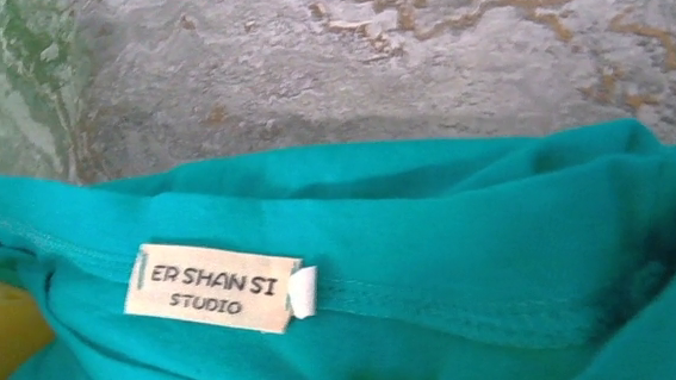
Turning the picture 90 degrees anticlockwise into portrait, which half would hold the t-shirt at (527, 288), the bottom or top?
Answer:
top
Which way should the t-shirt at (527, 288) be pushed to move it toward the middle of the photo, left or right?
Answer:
left
